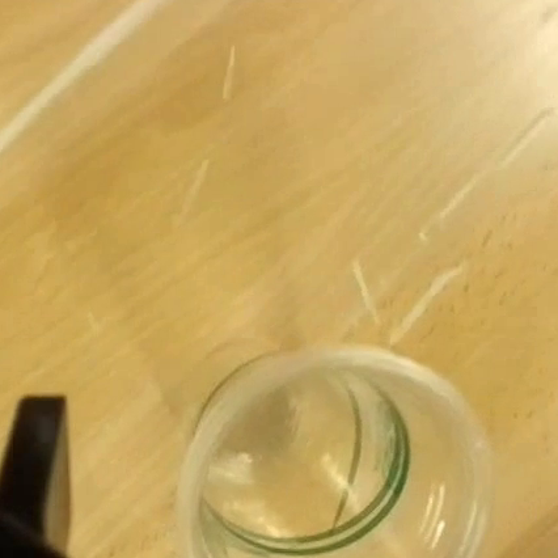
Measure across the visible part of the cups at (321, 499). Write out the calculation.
Physical size ≈ 12.8 cm
Edges: (176, 525), (488, 470)
Apparent size = √((488 - 176)² + (525 - 470)²) = 317 px
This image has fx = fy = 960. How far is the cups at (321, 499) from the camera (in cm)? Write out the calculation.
Distance = focal length · physical size / apparent size = 960 · 12.8 / 317 = 38.8 cm
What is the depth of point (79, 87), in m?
0.337
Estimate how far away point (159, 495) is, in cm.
37.0
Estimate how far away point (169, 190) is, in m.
0.348
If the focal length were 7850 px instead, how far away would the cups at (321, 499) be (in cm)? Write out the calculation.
Distance = focal length · physical size / apparent size = 7850 · 12.8 / 317 = 317.0 cm
